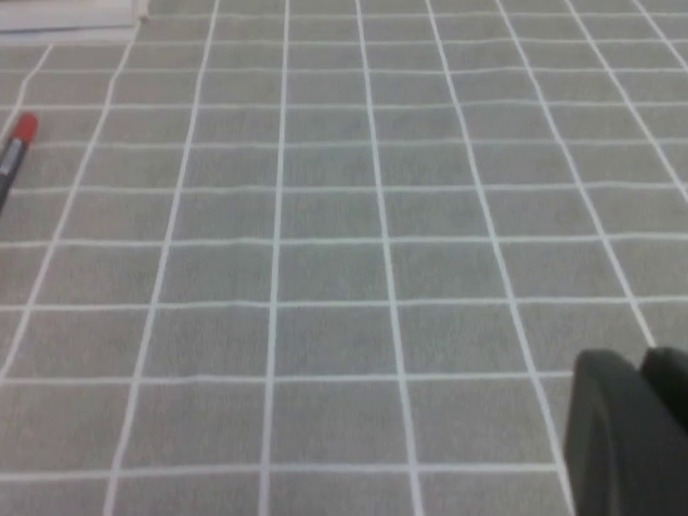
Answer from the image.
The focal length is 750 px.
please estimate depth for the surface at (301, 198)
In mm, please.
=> It's roughly 353 mm from the lens.
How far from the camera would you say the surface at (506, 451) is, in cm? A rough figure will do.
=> Approximately 25 cm.
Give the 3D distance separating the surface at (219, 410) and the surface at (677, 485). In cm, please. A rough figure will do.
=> I get 20 cm.
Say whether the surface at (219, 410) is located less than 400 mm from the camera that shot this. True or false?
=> true
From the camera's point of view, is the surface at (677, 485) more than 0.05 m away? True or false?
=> true
